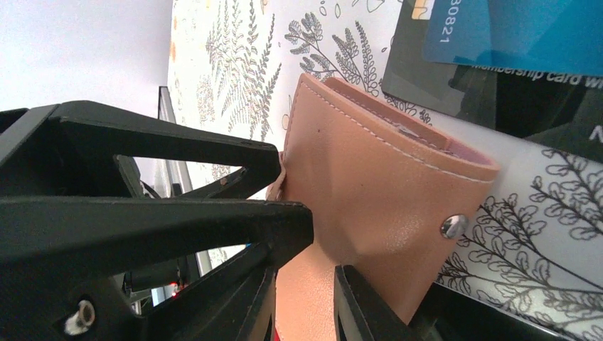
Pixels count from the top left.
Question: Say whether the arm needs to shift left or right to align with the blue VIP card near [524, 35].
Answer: Pretty sure it's right.

